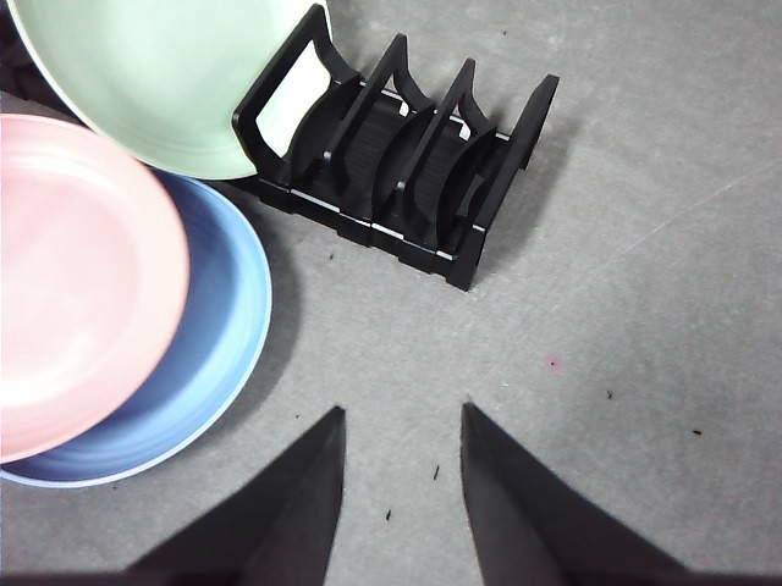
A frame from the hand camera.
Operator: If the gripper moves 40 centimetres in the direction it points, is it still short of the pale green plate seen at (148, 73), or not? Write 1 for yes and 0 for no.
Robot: 0
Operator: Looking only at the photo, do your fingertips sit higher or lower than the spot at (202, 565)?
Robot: higher
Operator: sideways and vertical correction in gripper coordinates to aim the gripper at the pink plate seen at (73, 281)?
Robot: left: 20.9 centimetres and down: 5.0 centimetres
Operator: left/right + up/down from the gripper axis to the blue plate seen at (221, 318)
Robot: left: 11.3 centimetres and down: 6.9 centimetres
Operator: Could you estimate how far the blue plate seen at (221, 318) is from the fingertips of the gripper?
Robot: 25.1 centimetres
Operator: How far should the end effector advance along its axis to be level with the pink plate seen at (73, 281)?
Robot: 22.8 centimetres
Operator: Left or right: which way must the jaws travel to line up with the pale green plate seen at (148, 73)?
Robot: left
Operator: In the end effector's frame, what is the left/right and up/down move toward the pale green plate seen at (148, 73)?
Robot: left: 15.6 centimetres and up: 7.4 centimetres
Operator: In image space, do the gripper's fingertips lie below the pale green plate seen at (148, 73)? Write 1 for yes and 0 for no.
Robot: 1
